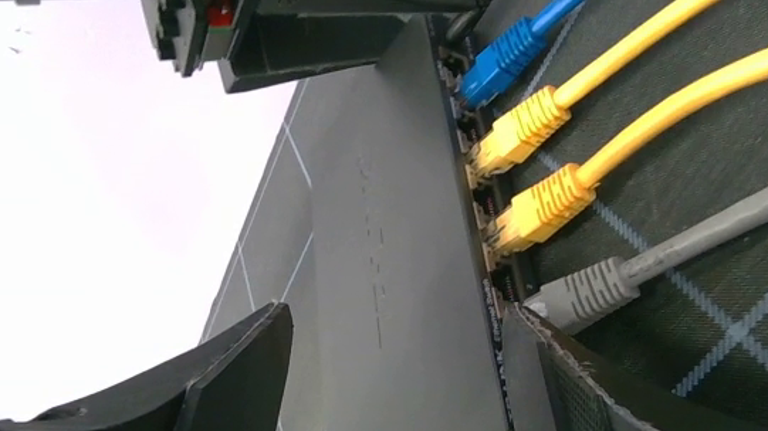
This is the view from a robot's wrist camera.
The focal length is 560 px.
How broad is the yellow plug at (521,131)?
15 millimeters
Sanity check: how long is the yellow plug at (521,131) really?
Options: 34 millimeters | 16 millimeters
34 millimeters
